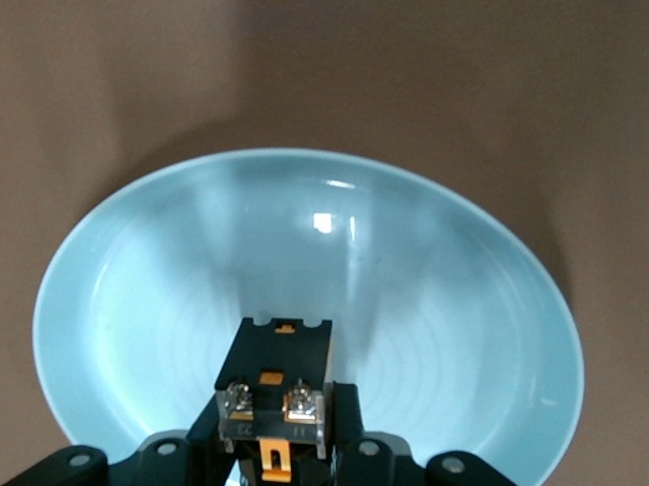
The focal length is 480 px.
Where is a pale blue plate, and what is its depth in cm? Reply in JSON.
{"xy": [455, 338], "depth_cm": 16.2}
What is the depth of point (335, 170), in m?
0.136
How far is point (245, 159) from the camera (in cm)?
13.0
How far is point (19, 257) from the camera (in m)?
0.173
